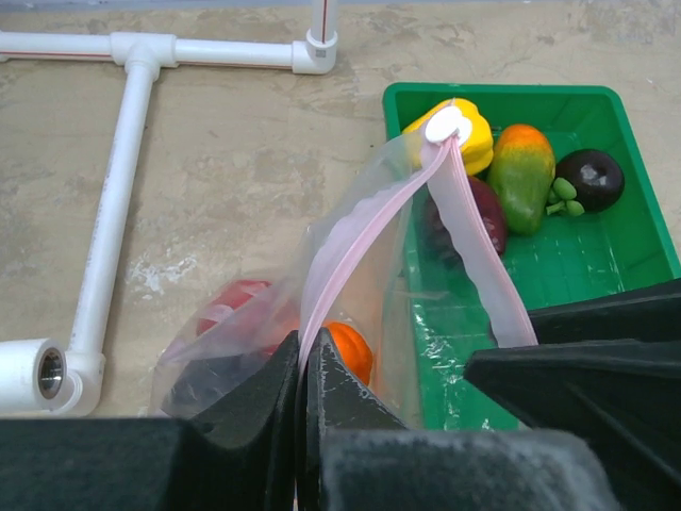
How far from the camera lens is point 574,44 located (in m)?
0.583

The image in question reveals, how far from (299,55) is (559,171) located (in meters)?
0.296

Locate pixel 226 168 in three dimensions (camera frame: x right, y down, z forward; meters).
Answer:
(-0.117, -0.089, 0.468)

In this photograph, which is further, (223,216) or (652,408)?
(223,216)

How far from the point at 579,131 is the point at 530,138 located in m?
0.110

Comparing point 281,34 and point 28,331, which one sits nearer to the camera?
point 28,331

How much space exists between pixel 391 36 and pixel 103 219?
39.3cm

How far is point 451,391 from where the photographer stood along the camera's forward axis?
388 millimetres

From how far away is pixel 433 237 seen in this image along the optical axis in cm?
43.7

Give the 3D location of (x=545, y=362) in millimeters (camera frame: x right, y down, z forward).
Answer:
(68, 36, 151)

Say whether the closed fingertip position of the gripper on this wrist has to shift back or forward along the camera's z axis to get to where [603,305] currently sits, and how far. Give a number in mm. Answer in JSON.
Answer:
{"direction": "forward", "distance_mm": 20}

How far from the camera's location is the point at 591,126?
498 millimetres

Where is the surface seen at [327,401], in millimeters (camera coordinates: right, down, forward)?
(-3, 27, 85)

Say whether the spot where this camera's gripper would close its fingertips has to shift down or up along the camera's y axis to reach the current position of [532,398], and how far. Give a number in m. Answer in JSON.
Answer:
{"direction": "down", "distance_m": 0.024}

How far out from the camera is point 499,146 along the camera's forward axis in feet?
1.494

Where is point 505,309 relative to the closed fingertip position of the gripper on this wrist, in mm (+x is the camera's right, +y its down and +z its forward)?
(73, -5, 28)

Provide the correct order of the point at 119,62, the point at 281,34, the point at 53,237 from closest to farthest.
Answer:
the point at 53,237
the point at 119,62
the point at 281,34

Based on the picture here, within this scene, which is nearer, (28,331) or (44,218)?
(28,331)

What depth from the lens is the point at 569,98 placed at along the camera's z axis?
47.5 cm

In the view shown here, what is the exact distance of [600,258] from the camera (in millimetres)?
462

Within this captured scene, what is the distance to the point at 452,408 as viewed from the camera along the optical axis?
0.383 metres

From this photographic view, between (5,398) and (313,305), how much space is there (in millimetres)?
190

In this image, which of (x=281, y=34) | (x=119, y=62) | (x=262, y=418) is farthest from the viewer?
(x=281, y=34)

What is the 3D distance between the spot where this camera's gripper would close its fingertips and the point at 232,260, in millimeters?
299

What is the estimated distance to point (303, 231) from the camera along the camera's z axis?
1.457ft

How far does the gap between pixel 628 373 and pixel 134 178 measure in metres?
0.446

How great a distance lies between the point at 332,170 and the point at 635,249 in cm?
30.4
